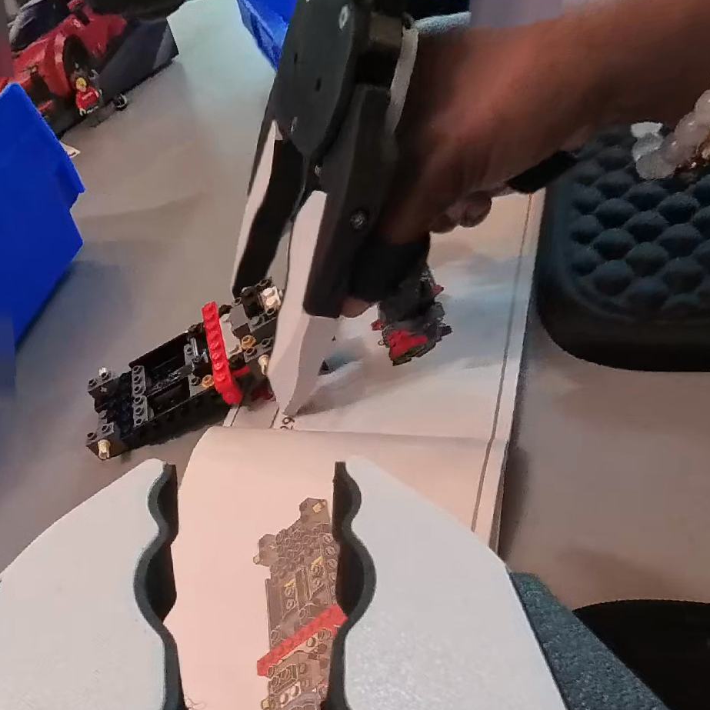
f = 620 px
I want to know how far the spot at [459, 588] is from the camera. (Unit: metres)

Looks like 0.09 m.

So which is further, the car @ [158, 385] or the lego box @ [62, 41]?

Probably the lego box.

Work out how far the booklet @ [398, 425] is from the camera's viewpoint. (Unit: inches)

It's about 11 in away.

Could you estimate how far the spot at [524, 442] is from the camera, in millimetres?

Roughly 252 mm from the viewpoint.

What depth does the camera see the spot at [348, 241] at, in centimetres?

I'd say 23 cm.

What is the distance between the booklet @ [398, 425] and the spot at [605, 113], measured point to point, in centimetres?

About 12 cm.

